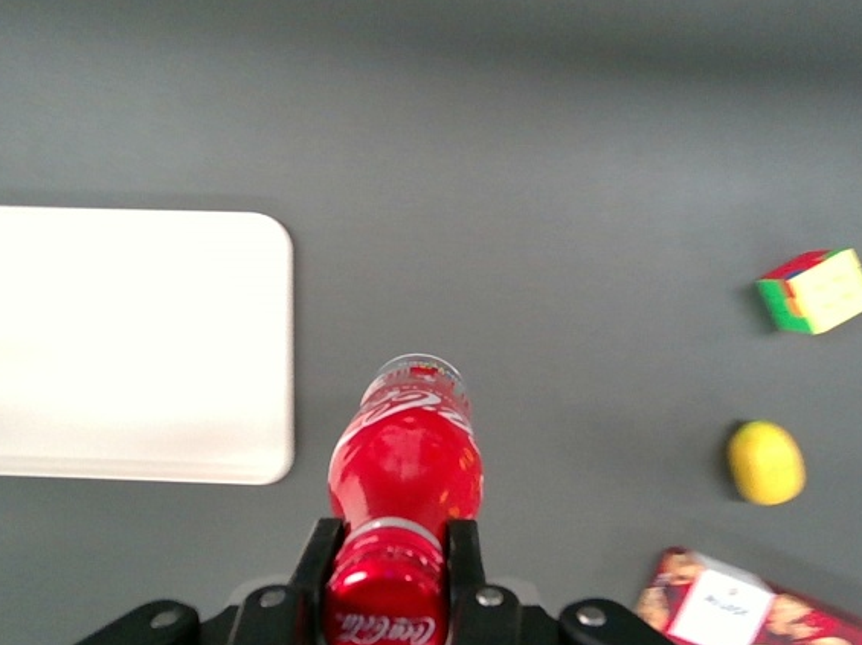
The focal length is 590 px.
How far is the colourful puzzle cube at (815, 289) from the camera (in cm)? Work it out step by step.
Real size ≈ 7.2 cm
Endpoints: (799, 256), (834, 326)
Apparent size = sqrt((834 - 799)^2 + (326 - 256)^2) = 78 px
Distance = focal length * real size / apparent size = 590 * 7.2 / 78 = 54.5 cm
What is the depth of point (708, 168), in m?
0.55
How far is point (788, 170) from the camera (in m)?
0.55
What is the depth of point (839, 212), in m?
0.56
